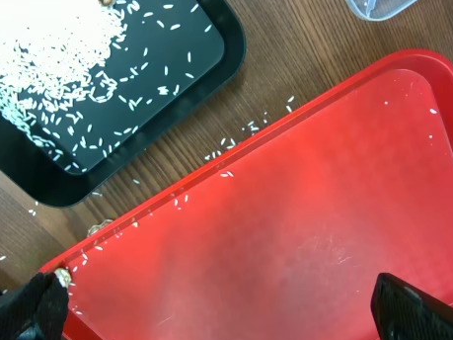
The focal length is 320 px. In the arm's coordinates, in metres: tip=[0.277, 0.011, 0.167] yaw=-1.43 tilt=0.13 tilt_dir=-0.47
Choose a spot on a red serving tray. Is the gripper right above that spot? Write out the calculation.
Red serving tray: at (242, 268)
Spot straight below the gripper: (201, 143)
Error right in the image ≈ 0.037 m
Error up in the image ≈ -0.123 m
Image right, in the arm's axes = (cos(yaw), sin(yaw)) = (cos(-1.43), sin(-1.43)) = (0.140, -0.990)
Image up, in the arm's axes = (-sin(yaw), cos(yaw)) = (0.990, 0.140)
Move = error right · image right + error up · image up = 0.037 · (0.140, -0.990) + (-0.123) · (0.990, 0.140) = (-0.117, -0.054) m
Target = tip + move = (0.277, 0.011) + (-0.117, -0.054) = (0.160, -0.043) m
Length of the move = √((-0.117)² + (-0.054)²) = 0.129 m
Lined up (within 0.02 m)? 0.129 ≥ 0.02, so no
